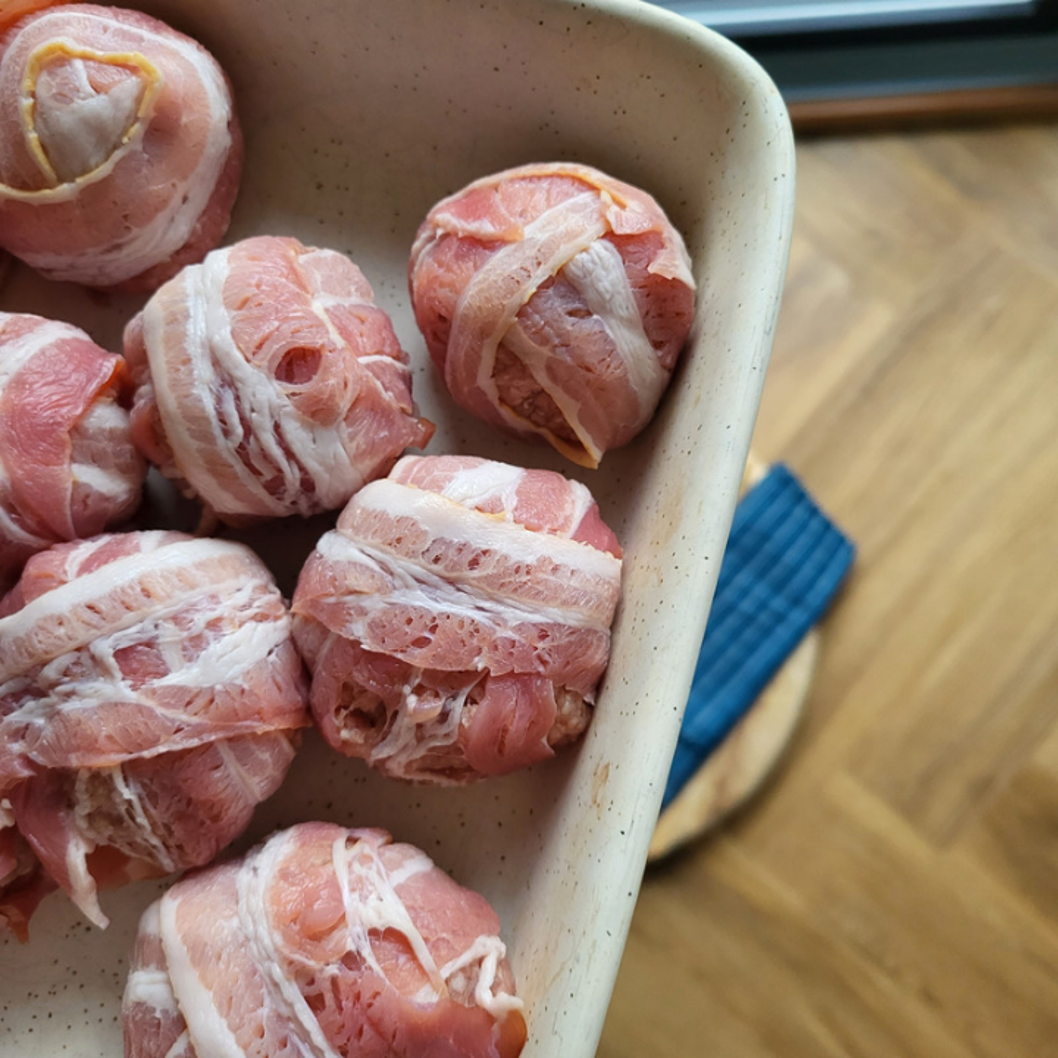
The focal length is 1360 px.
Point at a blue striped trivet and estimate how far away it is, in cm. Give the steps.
Pixel: (758, 609)
Opposite edges: (667, 805), (805, 494)
Span in the image = sqrt((805 - 667)^2 + (805 - 494)^2) = 340 px
Real span: about 11.1 cm
Depth = focal length * real span / span in the image = 1360 * 11.1 / 340 = 44.4 cm
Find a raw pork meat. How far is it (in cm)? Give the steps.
Pixel: (459, 617)
Opposite edges: (344, 753), (573, 482)
Span in the image = sqrt((573 - 344)^2 + (753 - 482)^2) = 355 px
Real span: about 8.5 cm
Depth = focal length * real span / span in the image = 1360 * 8.5 / 355 = 32.6 cm
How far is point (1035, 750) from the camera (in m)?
0.440
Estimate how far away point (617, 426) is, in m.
0.346
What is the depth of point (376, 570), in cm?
32.7
